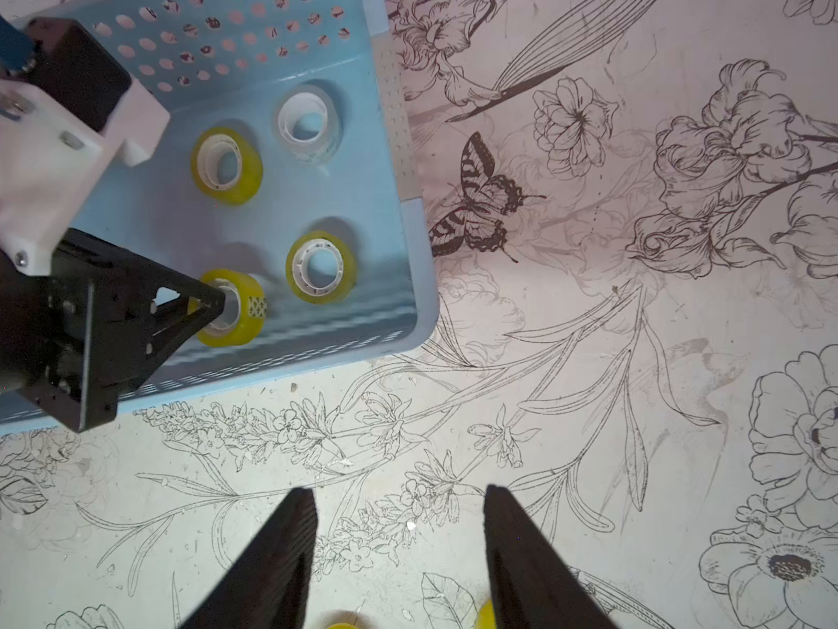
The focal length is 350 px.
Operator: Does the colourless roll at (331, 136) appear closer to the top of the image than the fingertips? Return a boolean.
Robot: True
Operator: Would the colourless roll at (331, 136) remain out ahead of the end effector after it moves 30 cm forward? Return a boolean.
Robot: False
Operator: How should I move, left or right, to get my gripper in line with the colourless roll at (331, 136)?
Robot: left
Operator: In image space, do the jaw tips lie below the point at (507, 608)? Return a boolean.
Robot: False
